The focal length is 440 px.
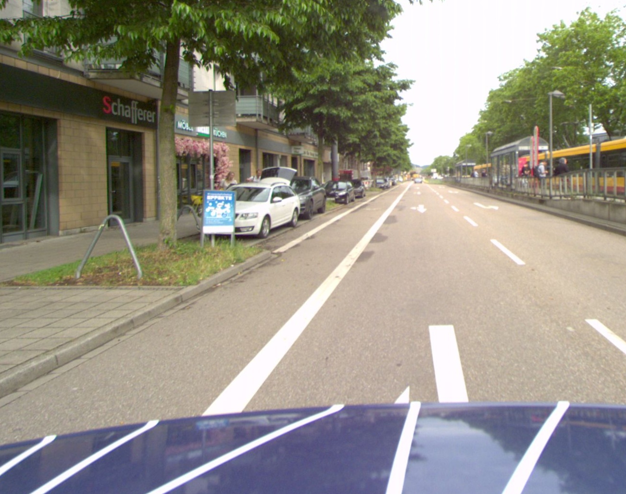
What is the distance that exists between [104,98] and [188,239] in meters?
4.77

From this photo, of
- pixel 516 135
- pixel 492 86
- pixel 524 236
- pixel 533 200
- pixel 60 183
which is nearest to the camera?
pixel 524 236

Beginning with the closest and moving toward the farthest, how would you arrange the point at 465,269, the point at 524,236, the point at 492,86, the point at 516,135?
the point at 465,269 → the point at 524,236 → the point at 492,86 → the point at 516,135

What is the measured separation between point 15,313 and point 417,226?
10464mm

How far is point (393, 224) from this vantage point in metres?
15.4

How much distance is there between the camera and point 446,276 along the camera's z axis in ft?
23.8

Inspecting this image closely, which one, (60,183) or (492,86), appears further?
(492,86)

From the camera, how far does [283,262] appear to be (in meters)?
9.60

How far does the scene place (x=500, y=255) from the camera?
8.54 m

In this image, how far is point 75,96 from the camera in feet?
41.2

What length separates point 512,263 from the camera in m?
7.58

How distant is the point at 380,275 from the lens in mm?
7687

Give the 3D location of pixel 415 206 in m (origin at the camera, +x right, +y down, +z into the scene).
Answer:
(5.71, -2.17, 23.45)

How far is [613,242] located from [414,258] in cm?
469

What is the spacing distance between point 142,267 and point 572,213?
1255 cm

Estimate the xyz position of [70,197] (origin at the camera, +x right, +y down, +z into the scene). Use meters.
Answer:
(-5.98, -1.40, 13.06)

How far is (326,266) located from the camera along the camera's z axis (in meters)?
8.89

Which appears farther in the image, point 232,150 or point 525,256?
point 232,150

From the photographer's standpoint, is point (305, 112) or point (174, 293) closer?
point (174, 293)

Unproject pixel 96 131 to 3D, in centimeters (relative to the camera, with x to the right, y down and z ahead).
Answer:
(-579, -332, 1368)

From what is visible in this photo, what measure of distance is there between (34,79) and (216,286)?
7645 mm

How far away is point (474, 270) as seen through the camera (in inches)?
295

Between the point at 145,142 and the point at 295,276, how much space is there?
1000 centimetres
